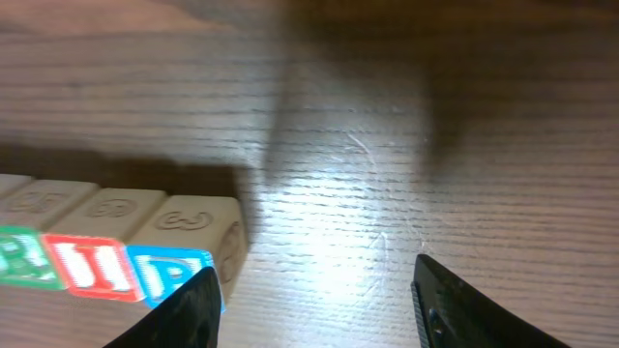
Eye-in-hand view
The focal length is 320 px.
Vertical misalignment, gripper frame, to the block at pixel [33, 208]: how much and which way in centimeters?
Answer:
1.2 centimeters up
How far sideways must you move the gripper to be aligned with the block at pixel [33, 208] in centimeters?
Answer:
9.9 centimeters to the left
fingertips to the block at pixel [33, 208], forward component along the gripper's axis only in centimeters?
Answer:
2.5 centimeters
